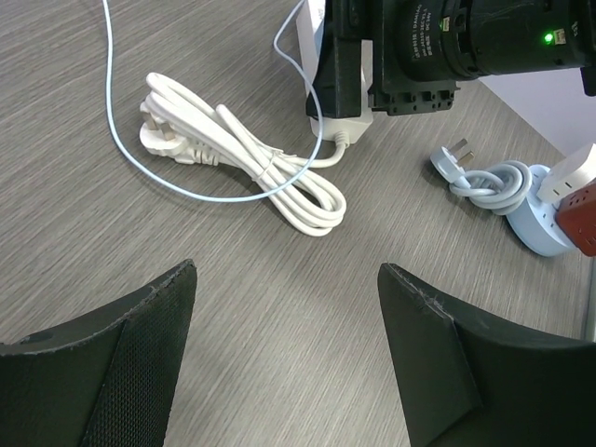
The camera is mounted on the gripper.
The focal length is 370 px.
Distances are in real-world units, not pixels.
1. Say how far pixel x=248, y=358 is from pixel x=100, y=98.
8.7 inches.
2. Along the viewing direction, how far away is pixel x=100, y=98?
10.7 inches.
3. I'd like the distance from the camera to pixel x=252, y=144.
10.4 inches.
4. What distance is pixel x=248, y=358 from the camera at?
9.5 inches.
5. How much distance separates the camera from pixel x=414, y=422?
4.3 inches.
